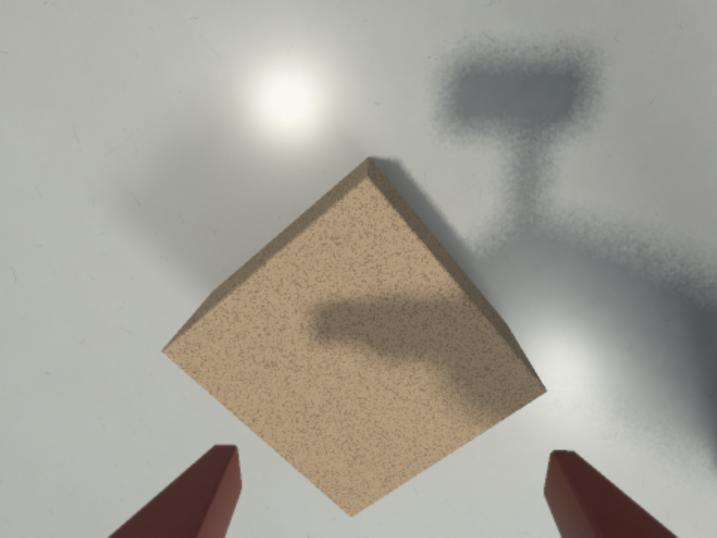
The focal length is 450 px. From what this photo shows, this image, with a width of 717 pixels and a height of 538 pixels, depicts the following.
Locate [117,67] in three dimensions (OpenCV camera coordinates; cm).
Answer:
(-13.0, -10.9, 25.0)

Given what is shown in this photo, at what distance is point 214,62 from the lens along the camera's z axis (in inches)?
9.71

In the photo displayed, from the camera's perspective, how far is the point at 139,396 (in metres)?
0.32

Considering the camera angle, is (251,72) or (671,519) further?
(671,519)

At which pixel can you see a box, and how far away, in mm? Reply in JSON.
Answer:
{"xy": [357, 345], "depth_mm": 217}

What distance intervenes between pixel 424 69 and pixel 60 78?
0.20 metres

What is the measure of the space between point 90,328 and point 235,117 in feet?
0.56

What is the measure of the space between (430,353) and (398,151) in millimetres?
117

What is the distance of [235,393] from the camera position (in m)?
0.23

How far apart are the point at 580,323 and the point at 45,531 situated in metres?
0.44

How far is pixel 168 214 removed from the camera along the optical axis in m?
0.28

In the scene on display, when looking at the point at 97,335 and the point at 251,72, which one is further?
the point at 97,335

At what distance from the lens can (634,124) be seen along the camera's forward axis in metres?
0.25

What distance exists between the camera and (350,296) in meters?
0.21

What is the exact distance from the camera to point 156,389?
320 millimetres

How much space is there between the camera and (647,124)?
249 millimetres

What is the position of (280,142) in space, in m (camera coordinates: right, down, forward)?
(-0.045, -0.072, 0.260)
